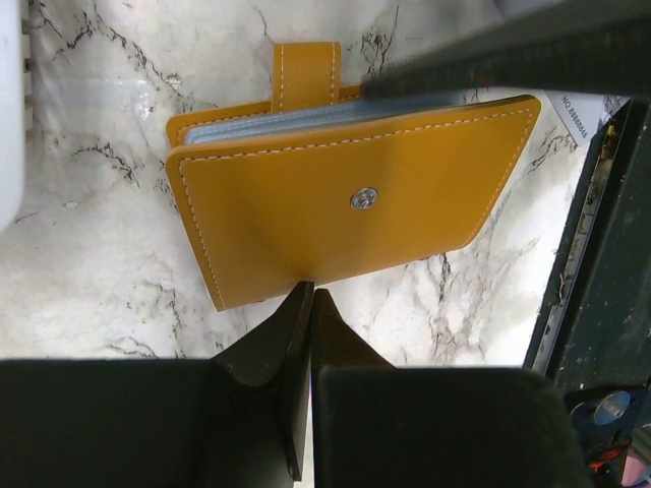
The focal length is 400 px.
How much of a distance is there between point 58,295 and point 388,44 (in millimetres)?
152

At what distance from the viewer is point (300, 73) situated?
0.123 m

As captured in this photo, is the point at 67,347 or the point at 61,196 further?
the point at 67,347

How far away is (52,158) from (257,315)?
95 mm

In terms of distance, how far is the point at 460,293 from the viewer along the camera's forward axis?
201 mm

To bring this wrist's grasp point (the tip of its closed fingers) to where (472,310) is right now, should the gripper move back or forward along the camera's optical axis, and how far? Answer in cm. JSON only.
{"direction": "forward", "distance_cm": 6.0}

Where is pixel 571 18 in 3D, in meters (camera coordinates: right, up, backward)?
(0.048, 0.046, -0.078)

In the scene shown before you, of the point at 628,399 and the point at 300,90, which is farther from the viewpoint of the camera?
the point at 628,399

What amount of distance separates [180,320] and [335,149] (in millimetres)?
104

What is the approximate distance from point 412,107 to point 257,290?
7.9cm

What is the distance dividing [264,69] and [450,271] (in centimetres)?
12.3

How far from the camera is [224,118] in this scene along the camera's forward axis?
133 mm

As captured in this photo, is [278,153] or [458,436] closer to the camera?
[458,436]

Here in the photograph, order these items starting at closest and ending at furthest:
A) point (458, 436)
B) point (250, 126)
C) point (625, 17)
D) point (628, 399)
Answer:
point (458, 436), point (625, 17), point (250, 126), point (628, 399)

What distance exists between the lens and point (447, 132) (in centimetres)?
10.9

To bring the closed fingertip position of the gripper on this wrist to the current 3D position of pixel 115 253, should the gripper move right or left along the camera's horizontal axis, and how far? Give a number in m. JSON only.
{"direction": "left", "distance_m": 0.072}

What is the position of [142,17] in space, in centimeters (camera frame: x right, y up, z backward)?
(-5.6, 7.0, -12.0)

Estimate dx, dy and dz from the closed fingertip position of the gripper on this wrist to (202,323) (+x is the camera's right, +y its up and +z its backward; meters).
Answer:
(-0.046, -0.013, -0.018)

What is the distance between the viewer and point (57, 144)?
4.98 inches

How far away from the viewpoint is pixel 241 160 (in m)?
0.096

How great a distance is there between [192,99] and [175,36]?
19mm

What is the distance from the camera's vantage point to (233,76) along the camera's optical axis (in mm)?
133

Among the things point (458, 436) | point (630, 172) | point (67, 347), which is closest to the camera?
point (458, 436)

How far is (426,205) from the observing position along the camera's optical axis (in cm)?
13.2

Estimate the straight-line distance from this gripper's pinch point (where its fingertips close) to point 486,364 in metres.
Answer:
0.136

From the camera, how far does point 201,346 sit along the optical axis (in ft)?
0.562

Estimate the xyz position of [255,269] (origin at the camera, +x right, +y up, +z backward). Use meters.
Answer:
(-0.024, -0.007, -0.131)
